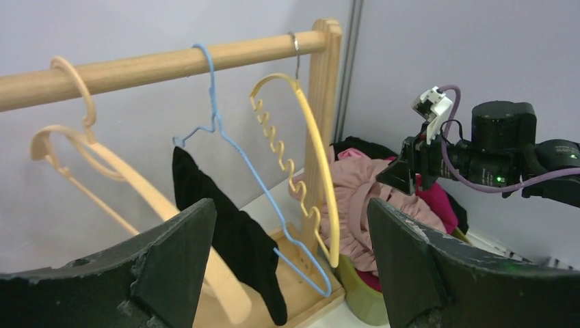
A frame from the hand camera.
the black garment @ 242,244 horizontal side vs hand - Left
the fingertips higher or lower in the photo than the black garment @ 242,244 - Higher
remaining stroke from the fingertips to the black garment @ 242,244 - 11cm
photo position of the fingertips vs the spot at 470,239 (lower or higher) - Higher
